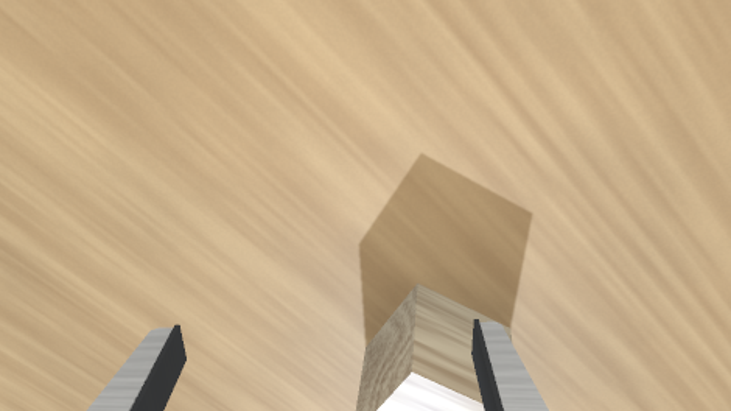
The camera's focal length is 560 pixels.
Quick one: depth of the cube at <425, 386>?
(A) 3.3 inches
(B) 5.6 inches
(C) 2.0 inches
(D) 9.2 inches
B

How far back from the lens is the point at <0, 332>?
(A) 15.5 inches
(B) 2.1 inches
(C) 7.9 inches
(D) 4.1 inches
C

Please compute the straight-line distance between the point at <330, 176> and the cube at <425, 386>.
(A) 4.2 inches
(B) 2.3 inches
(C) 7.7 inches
B

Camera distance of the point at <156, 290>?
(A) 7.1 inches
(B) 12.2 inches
A

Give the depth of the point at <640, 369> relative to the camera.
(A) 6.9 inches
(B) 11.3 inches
A

